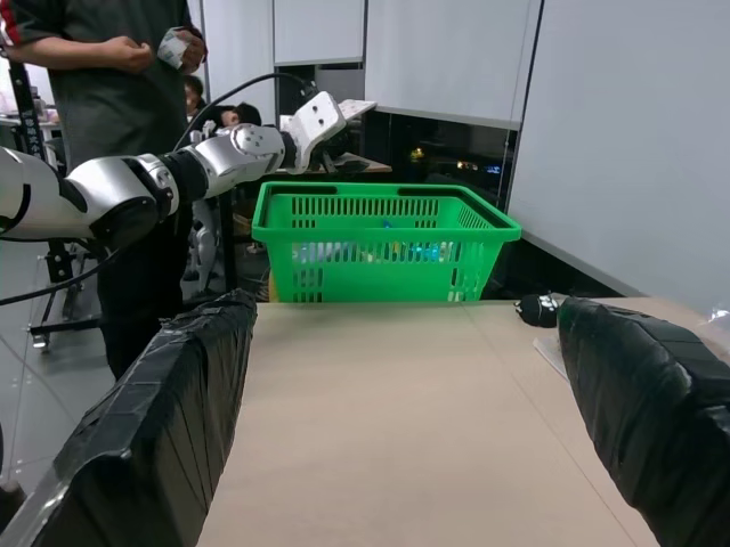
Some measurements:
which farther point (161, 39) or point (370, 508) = Point (161, 39).
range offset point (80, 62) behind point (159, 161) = 52 cm.
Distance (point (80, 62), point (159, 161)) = 75 cm.
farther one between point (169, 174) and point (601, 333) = Point (169, 174).
